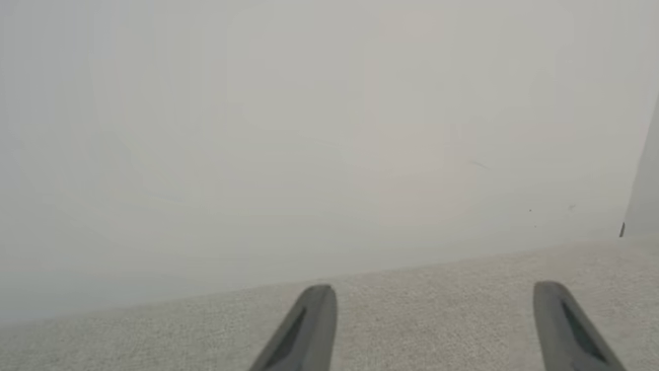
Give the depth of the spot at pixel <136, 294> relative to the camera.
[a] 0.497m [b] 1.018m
a

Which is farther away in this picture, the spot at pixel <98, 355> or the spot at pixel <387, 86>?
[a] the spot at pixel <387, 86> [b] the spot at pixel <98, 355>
a

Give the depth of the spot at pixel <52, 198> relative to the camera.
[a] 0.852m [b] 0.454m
b

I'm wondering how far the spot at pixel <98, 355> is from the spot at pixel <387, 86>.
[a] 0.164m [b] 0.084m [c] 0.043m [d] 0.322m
d

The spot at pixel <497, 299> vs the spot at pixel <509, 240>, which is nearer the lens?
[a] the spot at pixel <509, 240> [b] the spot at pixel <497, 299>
b

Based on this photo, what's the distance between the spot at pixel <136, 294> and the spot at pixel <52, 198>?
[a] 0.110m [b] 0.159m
a

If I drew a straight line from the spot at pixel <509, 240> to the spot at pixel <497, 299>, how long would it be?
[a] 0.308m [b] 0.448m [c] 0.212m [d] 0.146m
a

